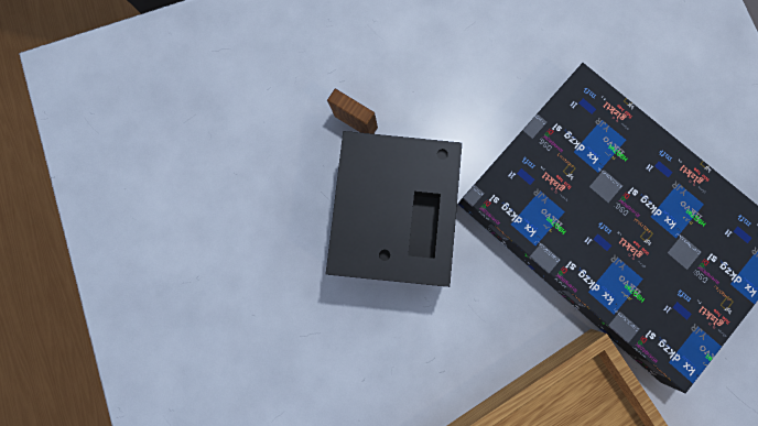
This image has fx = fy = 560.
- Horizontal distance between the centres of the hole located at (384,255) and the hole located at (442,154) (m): 0.088 metres
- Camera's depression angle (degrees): 84°
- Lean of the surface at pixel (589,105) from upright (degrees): 90°
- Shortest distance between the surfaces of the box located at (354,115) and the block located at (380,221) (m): 0.013 metres
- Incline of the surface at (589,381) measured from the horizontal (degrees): 0°
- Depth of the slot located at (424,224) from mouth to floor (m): 0.028 metres
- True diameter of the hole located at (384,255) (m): 0.008 metres
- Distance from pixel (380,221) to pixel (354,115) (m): 0.096 metres
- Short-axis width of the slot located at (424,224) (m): 0.020 metres
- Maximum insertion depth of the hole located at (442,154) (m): 0.005 metres
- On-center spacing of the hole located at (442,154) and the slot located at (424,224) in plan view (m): 0.055 metres
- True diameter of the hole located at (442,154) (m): 0.008 metres
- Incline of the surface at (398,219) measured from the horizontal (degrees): 0°
